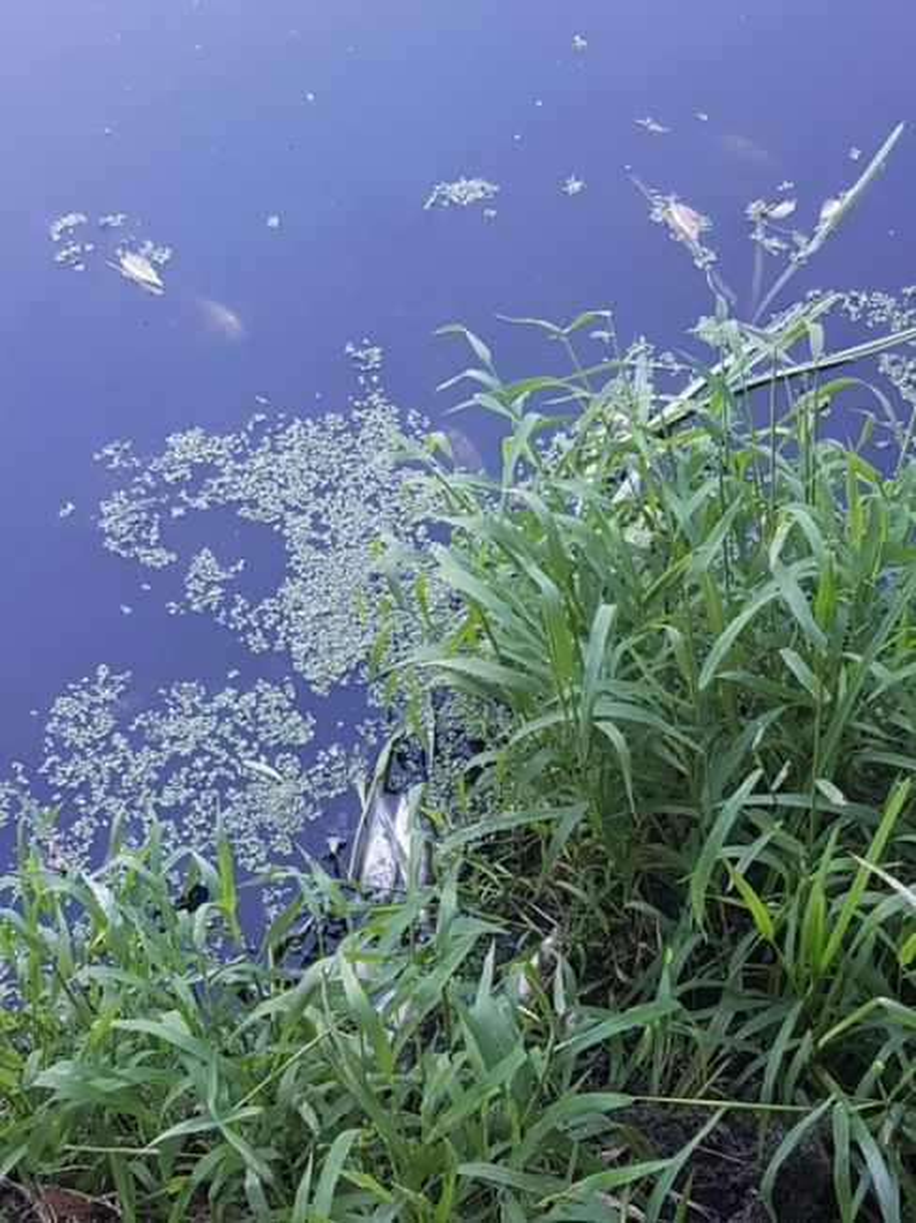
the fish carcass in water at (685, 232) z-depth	324 centimeters
